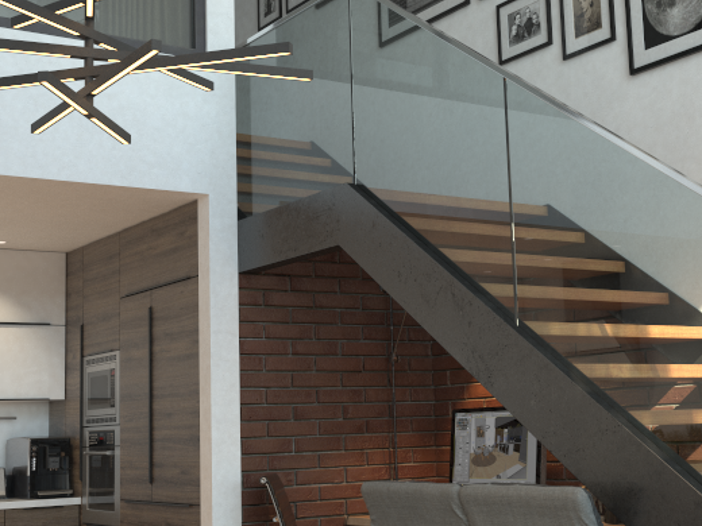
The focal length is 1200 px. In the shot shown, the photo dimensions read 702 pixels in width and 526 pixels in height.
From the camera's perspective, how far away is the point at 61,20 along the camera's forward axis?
296 centimetres

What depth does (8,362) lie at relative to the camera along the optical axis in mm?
7527

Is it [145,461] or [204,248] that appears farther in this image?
[145,461]

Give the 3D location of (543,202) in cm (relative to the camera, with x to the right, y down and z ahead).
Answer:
(69, -21, 424)

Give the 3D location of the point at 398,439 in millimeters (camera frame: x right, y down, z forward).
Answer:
(262, 957, 6511)

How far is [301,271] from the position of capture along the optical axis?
632 cm

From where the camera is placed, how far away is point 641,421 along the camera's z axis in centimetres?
379

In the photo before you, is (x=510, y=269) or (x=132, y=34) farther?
(x=132, y=34)

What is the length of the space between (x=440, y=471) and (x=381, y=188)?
210 cm

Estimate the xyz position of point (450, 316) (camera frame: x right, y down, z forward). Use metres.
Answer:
(0.38, 0.21, 4.60)

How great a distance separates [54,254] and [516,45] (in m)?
3.36

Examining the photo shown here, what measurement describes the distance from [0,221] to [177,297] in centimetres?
116

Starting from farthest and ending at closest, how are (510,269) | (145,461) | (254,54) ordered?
(145,461) > (510,269) > (254,54)

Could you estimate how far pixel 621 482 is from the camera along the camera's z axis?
3.79 m

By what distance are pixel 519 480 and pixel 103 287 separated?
9.46 ft

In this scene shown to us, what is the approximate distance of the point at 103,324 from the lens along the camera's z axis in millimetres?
7213

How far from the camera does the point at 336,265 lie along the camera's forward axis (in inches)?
254

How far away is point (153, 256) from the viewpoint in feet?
21.8

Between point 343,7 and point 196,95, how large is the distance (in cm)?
105

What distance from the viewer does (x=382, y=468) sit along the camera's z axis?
253 inches

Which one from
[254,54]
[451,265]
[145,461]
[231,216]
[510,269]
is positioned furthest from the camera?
[145,461]

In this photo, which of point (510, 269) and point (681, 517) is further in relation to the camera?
point (510, 269)

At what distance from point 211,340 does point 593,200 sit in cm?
255
